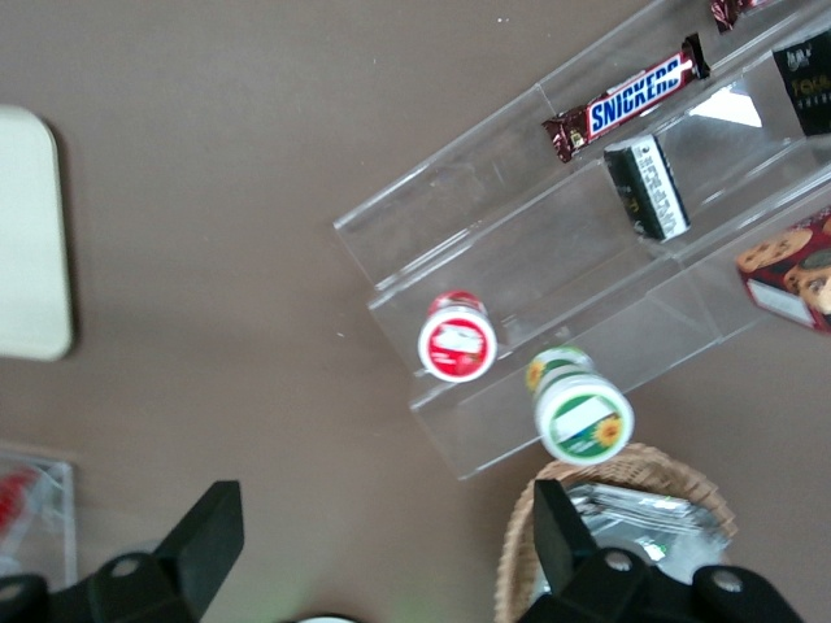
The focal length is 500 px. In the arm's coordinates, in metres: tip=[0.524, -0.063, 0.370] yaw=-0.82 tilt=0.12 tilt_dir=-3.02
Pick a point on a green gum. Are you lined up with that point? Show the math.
Green gum: pixel (582, 415)
Where the gripper would land: (430, 319)
Gap right in the image ~ 0.096 m
Gap up in the image ~ -0.045 m
Image right, in the arm's axes = (cos(yaw), sin(yaw)) = (cos(-0.82), sin(-0.82)) = (0.682, -0.731)
Image up, in the arm's axes = (-sin(yaw), cos(yaw)) = (0.731, 0.682)
Move = gap right * image right + gap up * image up = 0.096 * (0.682, -0.731) + (-0.045) * (0.731, 0.682) = (0.033, -0.101) m
Goal = tip + move = (0.524, -0.063) + (0.033, -0.101) = (0.557, -0.164) m
Length of the move = sqrt(0.033**2 + (-0.101)**2) = 0.106 m
Lined up (within 0.02 m)? 0.106 >= 0.02, so no
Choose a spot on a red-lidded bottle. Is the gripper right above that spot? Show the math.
Red-lidded bottle: pixel (457, 345)
Where the gripper would land: (430, 319)
Gap right in the image ~ 0.020 m
Gap up in the image ~ -0.019 m
Image right, in the arm's axes = (cos(yaw), sin(yaw)) = (cos(-0.82), sin(-0.82)) = (0.682, -0.731)
Image up, in the arm's axes = (-sin(yaw), cos(yaw)) = (0.731, 0.682)
Move = gap right * image right + gap up * image up = 0.020 * (0.682, -0.731) + (-0.019) * (0.731, 0.682) = (0.000, -0.028) m
Goal = tip + move = (0.524, -0.063) + (0.000, -0.028) = (0.524, -0.091) m
Length of the move = sqrt(0.000**2 + (-0.028)**2) = 0.028 m
Lined up (within 0.02 m)? 0.028 >= 0.02, so no
